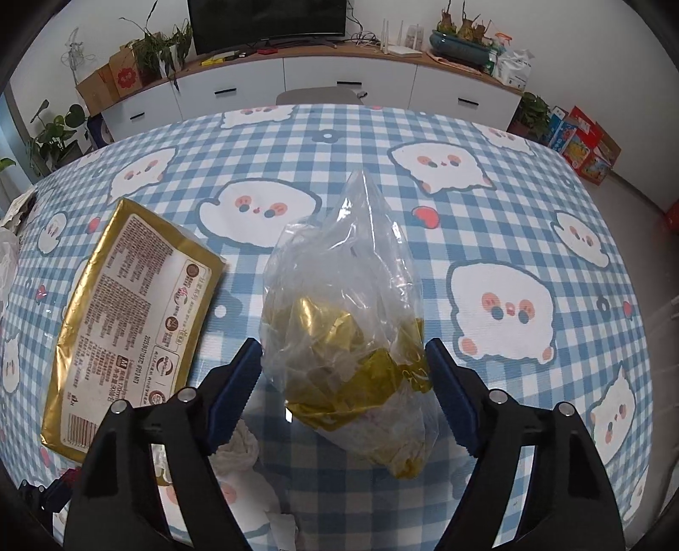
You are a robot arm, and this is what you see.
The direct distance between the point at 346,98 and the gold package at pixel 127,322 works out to 87 centimetres.
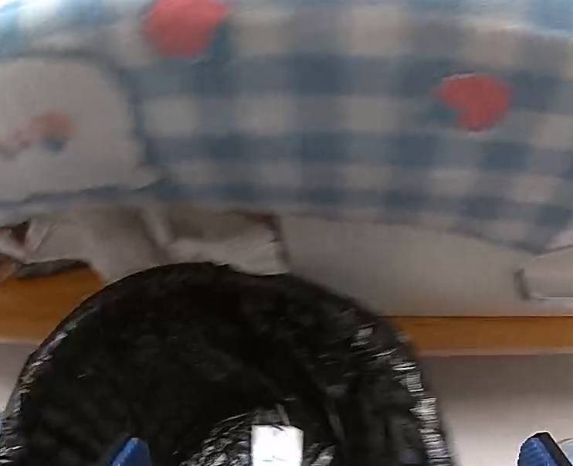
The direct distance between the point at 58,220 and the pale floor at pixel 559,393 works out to 55 centimetres.
